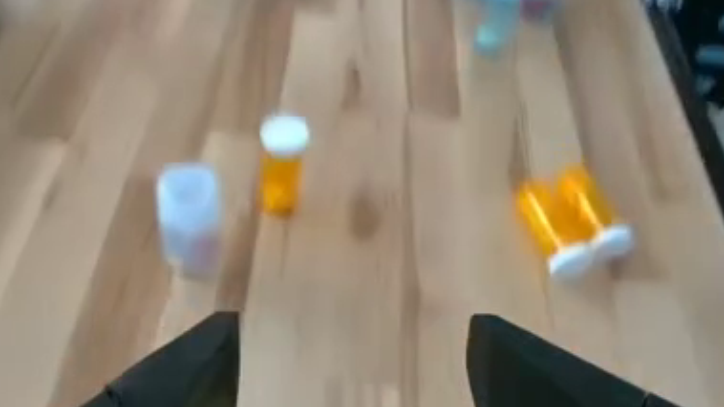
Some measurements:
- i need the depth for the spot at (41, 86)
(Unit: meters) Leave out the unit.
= 0.411
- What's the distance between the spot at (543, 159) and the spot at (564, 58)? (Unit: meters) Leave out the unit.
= 0.124
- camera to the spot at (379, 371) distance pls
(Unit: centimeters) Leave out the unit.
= 33.0
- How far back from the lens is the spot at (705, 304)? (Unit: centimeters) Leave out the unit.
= 39.8
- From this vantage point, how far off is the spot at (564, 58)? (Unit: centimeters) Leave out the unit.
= 53.0
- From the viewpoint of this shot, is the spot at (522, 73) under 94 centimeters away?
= Yes
